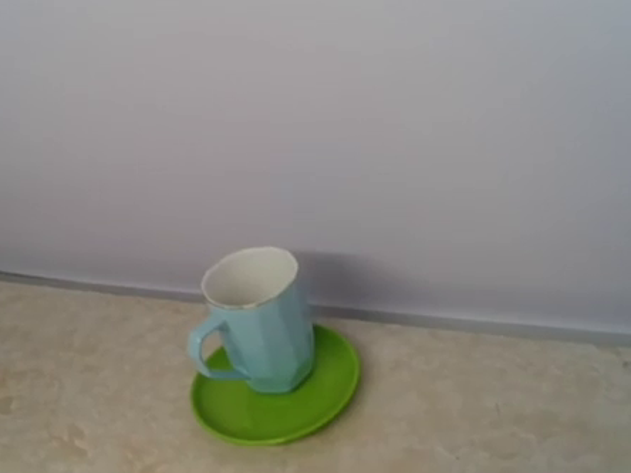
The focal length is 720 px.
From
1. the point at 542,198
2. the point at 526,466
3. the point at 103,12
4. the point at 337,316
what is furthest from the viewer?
the point at 337,316

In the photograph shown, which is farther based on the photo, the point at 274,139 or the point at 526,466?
the point at 274,139

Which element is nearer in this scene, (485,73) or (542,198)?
(485,73)

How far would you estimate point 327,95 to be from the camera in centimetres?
61.0

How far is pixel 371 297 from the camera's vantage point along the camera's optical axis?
0.72m

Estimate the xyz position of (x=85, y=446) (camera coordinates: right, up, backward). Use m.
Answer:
(-0.206, -0.190, -0.618)

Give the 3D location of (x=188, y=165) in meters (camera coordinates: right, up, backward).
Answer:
(-0.126, 0.071, -0.714)

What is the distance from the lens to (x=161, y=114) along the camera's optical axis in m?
0.69

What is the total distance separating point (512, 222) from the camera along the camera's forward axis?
613 millimetres

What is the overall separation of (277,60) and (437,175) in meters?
0.17

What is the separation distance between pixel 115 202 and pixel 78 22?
8.28 inches

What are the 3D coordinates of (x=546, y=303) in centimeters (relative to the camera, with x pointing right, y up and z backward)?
(21.1, -6.0, -64.8)

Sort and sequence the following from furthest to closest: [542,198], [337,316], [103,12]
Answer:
[337,316]
[103,12]
[542,198]

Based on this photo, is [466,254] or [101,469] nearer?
[101,469]

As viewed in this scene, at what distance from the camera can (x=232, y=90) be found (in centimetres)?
64.2

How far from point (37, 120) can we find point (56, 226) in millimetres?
152

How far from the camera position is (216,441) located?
1.958ft

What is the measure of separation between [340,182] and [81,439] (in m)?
0.33

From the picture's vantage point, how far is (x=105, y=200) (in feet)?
2.60

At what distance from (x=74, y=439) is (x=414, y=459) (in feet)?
1.02

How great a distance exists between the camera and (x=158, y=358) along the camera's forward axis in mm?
706

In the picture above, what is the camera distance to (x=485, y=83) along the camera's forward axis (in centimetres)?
55.2

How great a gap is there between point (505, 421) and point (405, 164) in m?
0.23
